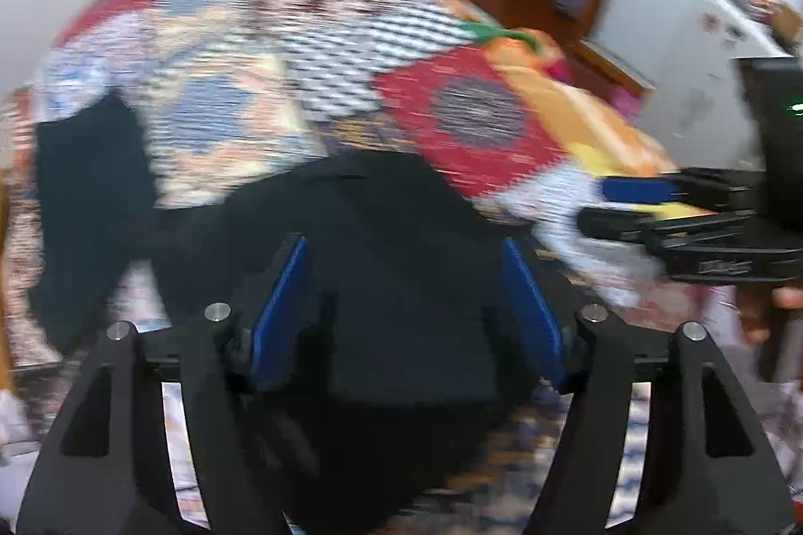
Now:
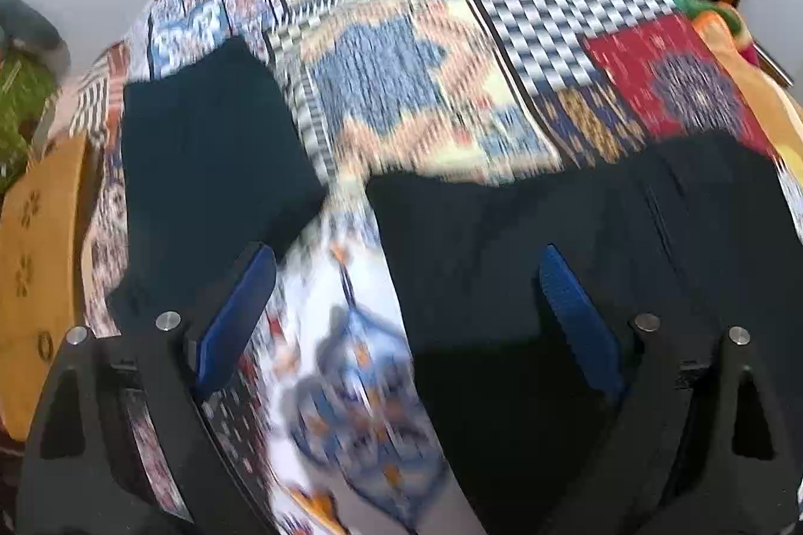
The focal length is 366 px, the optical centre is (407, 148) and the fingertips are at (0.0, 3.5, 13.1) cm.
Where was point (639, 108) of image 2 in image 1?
[412, 125]
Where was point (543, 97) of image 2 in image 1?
[328, 123]
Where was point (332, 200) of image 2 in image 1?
[164, 204]
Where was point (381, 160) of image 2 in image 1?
[196, 176]
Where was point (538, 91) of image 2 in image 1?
[325, 119]
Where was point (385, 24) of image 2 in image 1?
[213, 76]
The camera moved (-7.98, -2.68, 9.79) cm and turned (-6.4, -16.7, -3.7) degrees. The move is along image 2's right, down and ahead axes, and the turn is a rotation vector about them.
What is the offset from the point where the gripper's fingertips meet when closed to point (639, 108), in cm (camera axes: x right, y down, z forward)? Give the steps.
In image 1: (412, 125)
Lens distortion: too large to triangulate
Depth by eye ≈ 27.0 cm
Right of the camera ≈ 20.1 cm
Down from the camera ≈ -3.5 cm
From the fingertips = (right, down, depth) - fingertips = (20.1, -3.5, 27.0) - (0.0, 3.5, 13.1) = (20.1, -7.0, 13.9) cm
Is that point where the fingertips would close? no
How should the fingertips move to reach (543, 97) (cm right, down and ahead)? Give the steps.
In image 1: (328, 123)
Lens distortion: too large to triangulate
Depth by eye ≈ 27.8 cm
Right of the camera ≈ 10.9 cm
Down from the camera ≈ -4.1 cm
From the fingertips = (right, down, depth) - fingertips = (10.9, -4.1, 27.8) - (0.0, 3.5, 13.1) = (10.9, -7.6, 14.7) cm
Is that point where the fingertips would close? no
